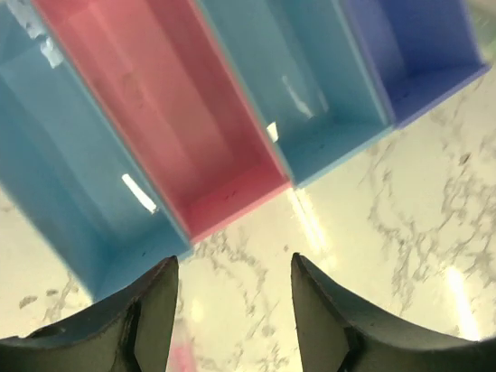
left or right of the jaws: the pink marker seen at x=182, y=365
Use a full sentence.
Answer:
The pink marker seen at x=182, y=365 is positioned to the gripper's left.
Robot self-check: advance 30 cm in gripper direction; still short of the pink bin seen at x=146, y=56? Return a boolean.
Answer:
False
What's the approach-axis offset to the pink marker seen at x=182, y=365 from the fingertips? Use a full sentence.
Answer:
Depth-wise, along the approach, the pink marker seen at x=182, y=365 lies in front of the fingers by 1 in.
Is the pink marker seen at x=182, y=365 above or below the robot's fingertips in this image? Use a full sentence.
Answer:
The pink marker seen at x=182, y=365 appears below the robot's fingertips in the image.
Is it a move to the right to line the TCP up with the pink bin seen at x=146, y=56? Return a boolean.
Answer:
False
